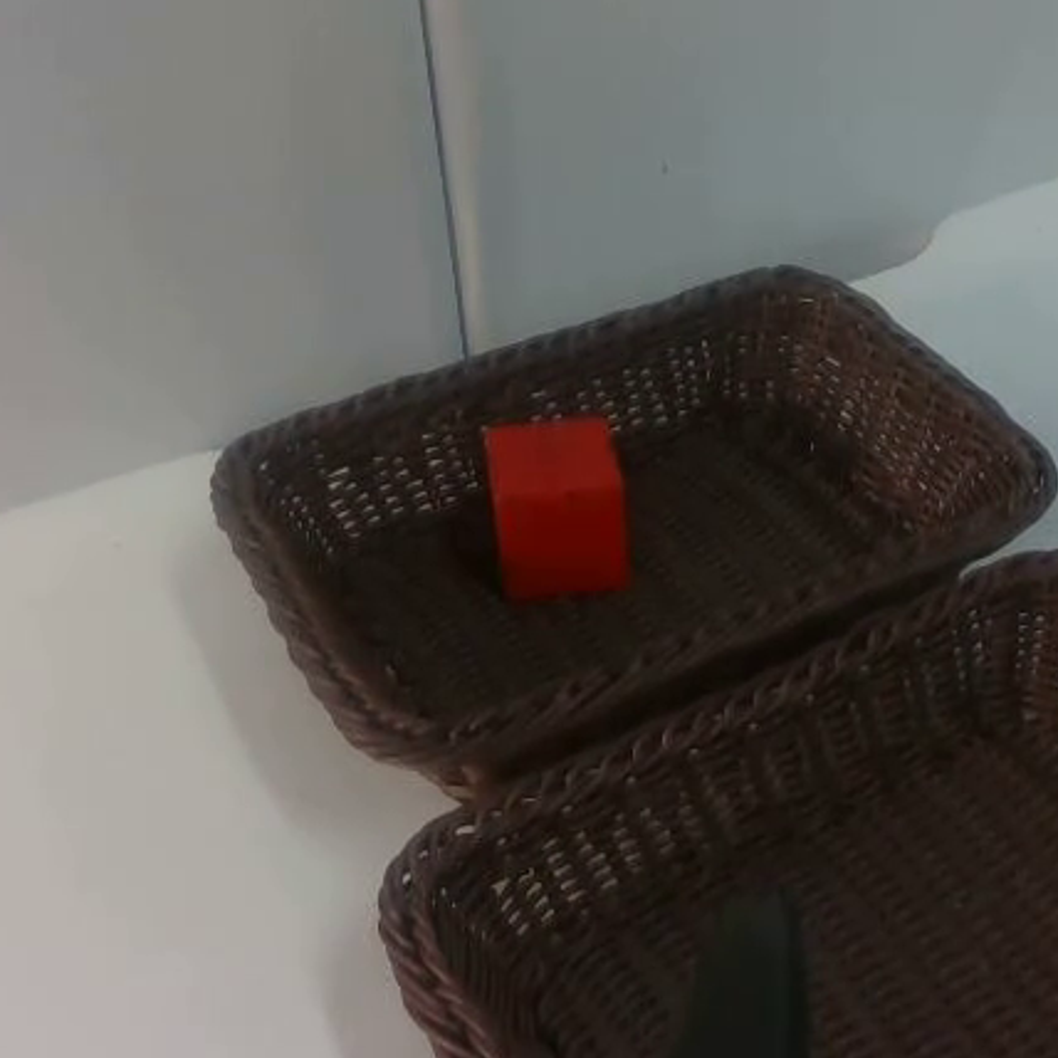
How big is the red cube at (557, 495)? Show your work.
Physical span ≈ 6.7 cm
Edge pixels: (548, 422), (569, 591)
Span in the image = √((569 − 548)² + (591 − 422)²) = 170 px
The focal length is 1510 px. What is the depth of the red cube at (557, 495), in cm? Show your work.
Depth = focal length × physical span / span in the image = 1510 × 6.7 / 170 = 59.5 cm
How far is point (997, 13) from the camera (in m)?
0.770
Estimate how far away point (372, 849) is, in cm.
53.8
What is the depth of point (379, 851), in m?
0.537
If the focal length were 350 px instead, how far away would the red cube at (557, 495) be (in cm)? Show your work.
Depth = focal length × physical span / span in the image = 350 × 6.7 / 170 = 13.8 cm
